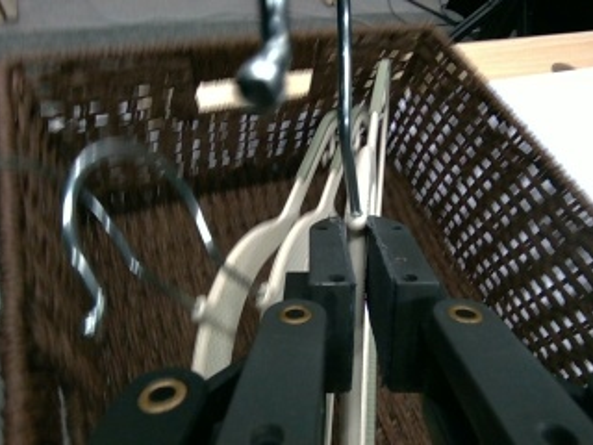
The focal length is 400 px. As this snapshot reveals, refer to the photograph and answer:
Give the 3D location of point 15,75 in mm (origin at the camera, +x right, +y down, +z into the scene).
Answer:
(-136, -72, 204)

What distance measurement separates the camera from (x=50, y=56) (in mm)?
206

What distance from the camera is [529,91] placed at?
1.491 ft

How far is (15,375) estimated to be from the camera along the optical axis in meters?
0.133

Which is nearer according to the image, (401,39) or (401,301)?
(401,301)

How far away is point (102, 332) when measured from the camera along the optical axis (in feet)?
0.799

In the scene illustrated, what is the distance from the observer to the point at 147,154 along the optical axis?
27.3cm

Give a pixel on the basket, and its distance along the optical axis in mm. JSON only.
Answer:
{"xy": [503, 186], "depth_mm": 246}

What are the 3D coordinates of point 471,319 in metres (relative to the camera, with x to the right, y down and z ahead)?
(0.030, 0.017, 0.067)

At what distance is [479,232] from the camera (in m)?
0.276

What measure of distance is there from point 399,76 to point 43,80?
8.96 inches

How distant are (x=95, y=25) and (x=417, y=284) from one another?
1.642 meters

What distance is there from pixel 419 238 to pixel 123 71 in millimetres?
230

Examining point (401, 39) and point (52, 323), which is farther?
point (401, 39)

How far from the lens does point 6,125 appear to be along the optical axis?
0.606ft

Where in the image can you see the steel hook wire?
[347,139]

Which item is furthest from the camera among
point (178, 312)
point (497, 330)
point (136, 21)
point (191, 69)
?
point (136, 21)

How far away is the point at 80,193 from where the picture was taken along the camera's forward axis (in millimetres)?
275

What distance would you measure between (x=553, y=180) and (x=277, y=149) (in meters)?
0.191
